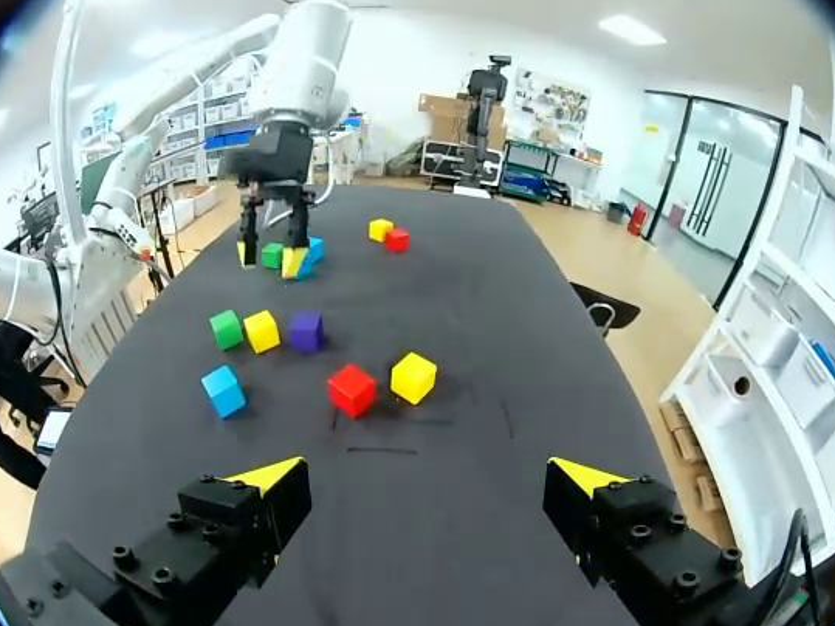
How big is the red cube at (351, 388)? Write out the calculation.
True size ~ 4.3 cm
Endpoints: (336, 373), (370, 407)
Size in pixels = sqrt((370 - 336)**2 + (407 - 373)**2) = 48 px
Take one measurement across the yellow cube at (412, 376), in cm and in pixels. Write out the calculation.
True size ~ 4.0 cm
Endpoints: (401, 395), (424, 359)
Size in pixels = sqrt((424 - 401)**2 + (395 - 359)**2) = 43 px
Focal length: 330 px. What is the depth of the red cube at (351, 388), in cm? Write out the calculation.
Distance = focal length * true size / size in pixels = 330 * 4.3 / 48 = 29.6 cm
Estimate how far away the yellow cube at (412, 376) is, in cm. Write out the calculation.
Distance = focal length * true size / size in pixels = 330 * 4.0 / 43 = 30.7 cm
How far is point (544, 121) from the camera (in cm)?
362.1
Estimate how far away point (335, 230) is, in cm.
57.9
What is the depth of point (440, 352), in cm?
36.4
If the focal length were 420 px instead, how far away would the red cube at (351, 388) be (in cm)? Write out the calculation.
Distance = focal length * true size / size in pixels = 420 * 4.3 / 48 = 37.6 cm
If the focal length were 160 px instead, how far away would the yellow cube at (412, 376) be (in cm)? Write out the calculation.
Distance = focal length * true size / size in pixels = 160 * 4.0 / 43 = 14.9 cm
